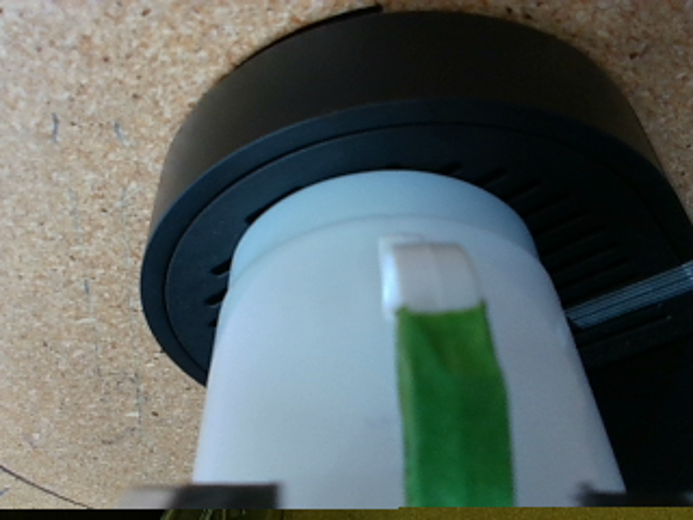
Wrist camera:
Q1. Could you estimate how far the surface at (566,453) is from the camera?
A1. 0.094 m or so.

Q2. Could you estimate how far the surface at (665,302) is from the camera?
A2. 0.151 m or so.

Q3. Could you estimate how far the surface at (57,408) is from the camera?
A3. 0.238 m or so.

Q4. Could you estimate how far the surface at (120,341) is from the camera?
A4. 0.207 m or so.

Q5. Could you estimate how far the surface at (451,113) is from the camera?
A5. 0.108 m or so.

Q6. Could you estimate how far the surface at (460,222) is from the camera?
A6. 0.112 m or so.

